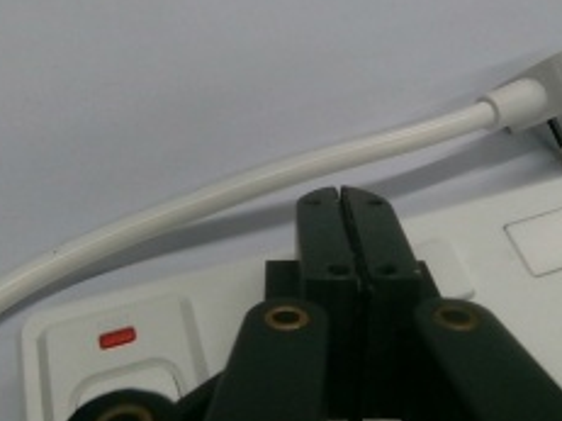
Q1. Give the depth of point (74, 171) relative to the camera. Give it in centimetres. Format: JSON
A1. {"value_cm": 15.4}

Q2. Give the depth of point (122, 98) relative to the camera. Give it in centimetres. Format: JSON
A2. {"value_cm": 17.0}

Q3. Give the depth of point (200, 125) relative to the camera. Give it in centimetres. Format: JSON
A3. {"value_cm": 16.6}

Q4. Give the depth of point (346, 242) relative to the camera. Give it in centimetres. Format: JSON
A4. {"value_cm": 8.8}

